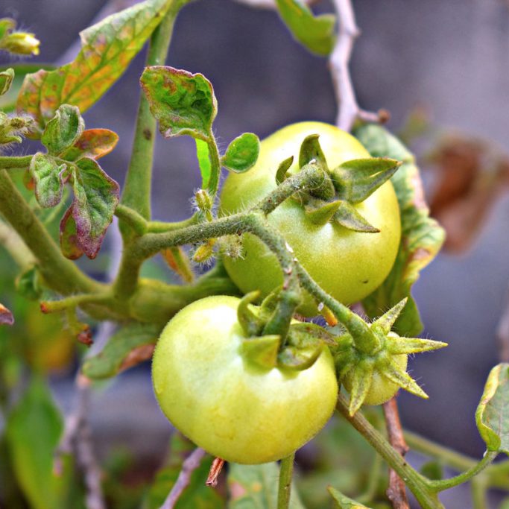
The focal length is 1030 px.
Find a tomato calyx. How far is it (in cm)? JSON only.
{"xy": [338, 186], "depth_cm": 29.1}
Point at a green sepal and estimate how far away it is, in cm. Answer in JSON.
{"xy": [362, 177], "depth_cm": 28.9}
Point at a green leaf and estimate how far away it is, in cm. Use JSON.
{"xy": [411, 232], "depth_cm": 34.4}
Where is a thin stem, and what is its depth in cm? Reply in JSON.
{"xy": [146, 131], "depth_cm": 32.9}
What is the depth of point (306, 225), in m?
0.288
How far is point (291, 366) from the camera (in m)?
0.259
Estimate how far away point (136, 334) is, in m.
0.353
